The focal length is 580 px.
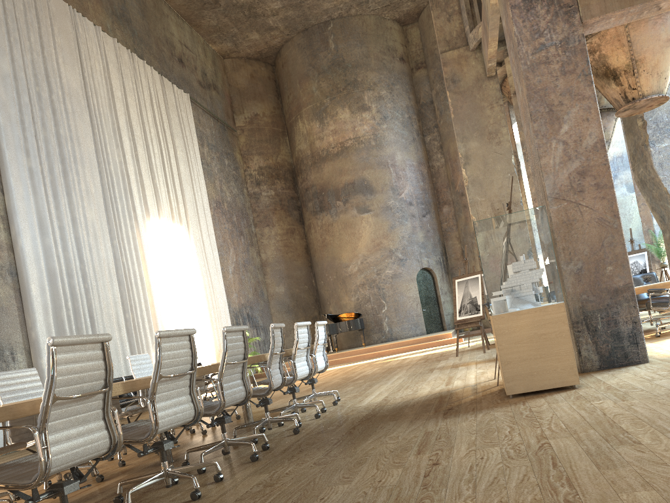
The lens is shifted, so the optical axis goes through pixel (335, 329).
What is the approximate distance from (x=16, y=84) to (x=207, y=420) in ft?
23.3

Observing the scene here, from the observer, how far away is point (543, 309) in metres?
4.81

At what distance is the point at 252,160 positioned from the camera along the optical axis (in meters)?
21.0

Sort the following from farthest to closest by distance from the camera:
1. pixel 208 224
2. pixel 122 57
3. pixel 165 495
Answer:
pixel 208 224 > pixel 122 57 > pixel 165 495

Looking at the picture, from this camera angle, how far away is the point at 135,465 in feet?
17.0

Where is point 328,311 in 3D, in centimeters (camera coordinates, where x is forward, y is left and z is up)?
(2097, 23, 65)

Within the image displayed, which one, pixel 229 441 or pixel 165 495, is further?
pixel 229 441

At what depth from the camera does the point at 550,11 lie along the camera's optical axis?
18.3 feet

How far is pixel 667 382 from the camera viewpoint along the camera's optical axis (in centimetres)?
429

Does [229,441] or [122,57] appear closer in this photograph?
[229,441]

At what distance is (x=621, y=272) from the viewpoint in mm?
5504

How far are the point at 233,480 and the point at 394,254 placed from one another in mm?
16462

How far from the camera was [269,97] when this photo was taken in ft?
71.1

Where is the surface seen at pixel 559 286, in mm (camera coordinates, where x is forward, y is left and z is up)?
(47387, -18522, 3523)

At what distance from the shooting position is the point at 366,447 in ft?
13.1

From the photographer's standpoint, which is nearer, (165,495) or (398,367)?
(165,495)

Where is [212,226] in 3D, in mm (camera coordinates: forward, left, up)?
(16986, 3605, 3022)

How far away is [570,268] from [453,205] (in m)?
15.8

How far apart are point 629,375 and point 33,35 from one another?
11595mm

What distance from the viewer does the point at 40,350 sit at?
9436mm

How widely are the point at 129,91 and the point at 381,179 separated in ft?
28.9

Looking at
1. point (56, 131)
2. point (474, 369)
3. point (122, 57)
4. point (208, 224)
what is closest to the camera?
point (474, 369)

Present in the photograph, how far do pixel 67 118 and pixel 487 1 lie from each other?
8111mm
